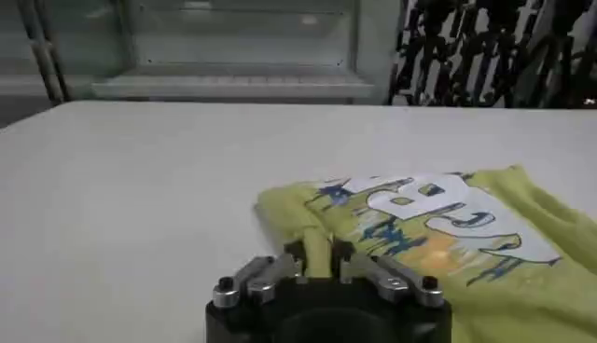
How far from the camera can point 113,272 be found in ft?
0.626

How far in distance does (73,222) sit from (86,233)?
0.020 m

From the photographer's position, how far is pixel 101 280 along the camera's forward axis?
0.609 ft

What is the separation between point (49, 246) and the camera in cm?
21.0

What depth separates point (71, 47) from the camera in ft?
2.895

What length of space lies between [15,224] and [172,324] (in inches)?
6.52

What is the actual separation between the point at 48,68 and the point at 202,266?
0.938 meters

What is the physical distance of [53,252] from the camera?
8.05 inches

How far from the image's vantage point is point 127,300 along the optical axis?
0.173 metres

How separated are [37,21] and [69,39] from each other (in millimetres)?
109

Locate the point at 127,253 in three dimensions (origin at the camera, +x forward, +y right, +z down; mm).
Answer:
(205, -115, 53)

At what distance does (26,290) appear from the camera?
17.9cm

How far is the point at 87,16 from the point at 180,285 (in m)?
1.090

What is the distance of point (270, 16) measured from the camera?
99.6cm

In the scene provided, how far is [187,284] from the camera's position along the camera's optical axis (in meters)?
0.184

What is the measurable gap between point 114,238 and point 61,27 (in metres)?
0.939

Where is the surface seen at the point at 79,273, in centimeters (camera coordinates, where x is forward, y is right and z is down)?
(19.0, -13.7, 6.1)

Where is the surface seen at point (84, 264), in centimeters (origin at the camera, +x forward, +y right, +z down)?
(19.6, -13.8, 5.7)
